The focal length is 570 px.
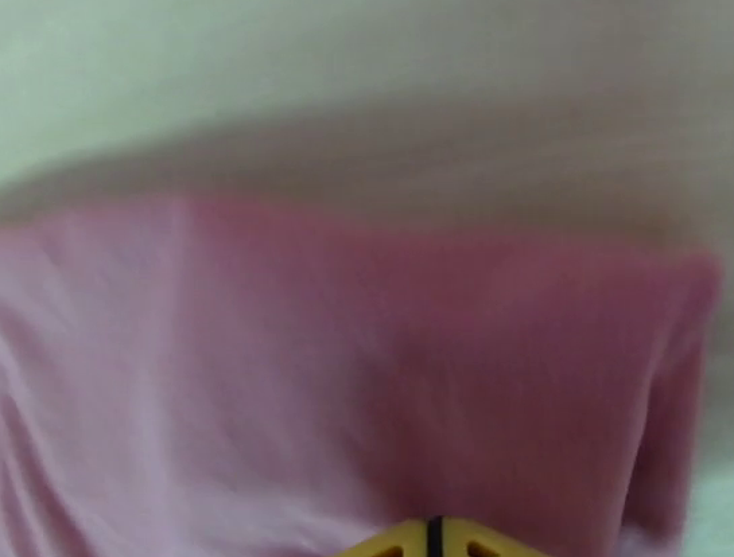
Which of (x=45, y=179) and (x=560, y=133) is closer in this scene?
(x=560, y=133)

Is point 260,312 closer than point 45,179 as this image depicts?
Yes

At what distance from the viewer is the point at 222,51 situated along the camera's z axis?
11.3 cm

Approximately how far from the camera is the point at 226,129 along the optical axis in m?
0.115

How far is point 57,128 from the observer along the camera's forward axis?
0.139 metres

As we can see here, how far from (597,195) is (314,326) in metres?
0.058

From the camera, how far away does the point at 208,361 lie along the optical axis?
0.122m

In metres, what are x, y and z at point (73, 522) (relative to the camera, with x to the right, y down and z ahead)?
(-0.107, 0.086, 0.165)

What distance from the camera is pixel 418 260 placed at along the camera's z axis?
0.330ft

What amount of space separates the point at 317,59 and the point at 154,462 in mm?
107

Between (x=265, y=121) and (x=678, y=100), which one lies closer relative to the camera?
(x=678, y=100)

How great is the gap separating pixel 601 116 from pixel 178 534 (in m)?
0.143

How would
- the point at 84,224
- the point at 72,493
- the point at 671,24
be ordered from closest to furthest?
the point at 671,24 → the point at 84,224 → the point at 72,493

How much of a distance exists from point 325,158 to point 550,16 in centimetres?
4.9

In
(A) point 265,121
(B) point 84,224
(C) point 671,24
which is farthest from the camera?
(B) point 84,224

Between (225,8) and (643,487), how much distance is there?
13.0 cm

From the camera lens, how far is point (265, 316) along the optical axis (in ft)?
0.373

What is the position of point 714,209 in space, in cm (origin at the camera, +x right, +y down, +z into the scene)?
(5.7, -1.1, 8.1)

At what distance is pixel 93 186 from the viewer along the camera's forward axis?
0.443 ft

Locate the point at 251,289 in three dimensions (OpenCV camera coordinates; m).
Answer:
(-0.024, 0.002, 0.114)

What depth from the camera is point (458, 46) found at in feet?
0.307

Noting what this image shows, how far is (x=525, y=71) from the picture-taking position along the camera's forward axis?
3.54 inches

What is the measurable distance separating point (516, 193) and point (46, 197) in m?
0.131
